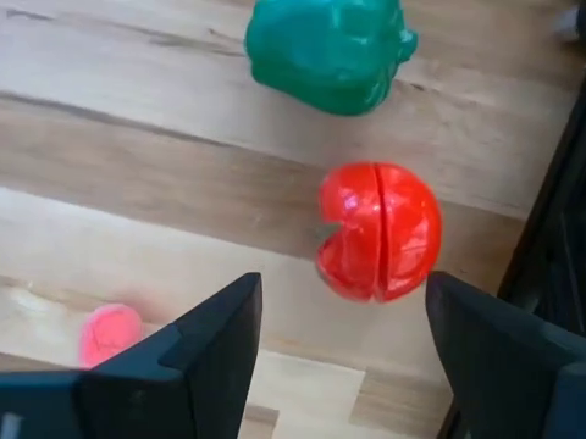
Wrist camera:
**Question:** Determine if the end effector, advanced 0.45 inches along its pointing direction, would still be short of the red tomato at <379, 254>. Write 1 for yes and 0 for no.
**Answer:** 1

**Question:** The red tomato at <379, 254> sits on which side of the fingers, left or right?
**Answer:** Right.

